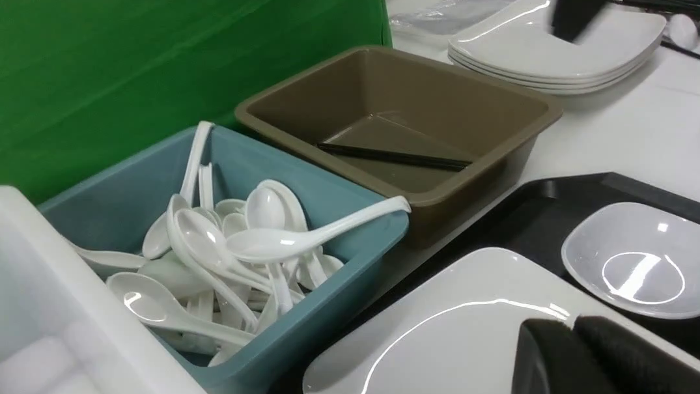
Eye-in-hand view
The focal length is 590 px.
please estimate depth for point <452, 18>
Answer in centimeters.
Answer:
107.9
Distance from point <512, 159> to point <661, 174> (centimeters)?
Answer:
18.0
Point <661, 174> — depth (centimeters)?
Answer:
65.2
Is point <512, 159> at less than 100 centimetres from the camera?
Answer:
yes
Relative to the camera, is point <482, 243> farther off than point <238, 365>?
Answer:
yes
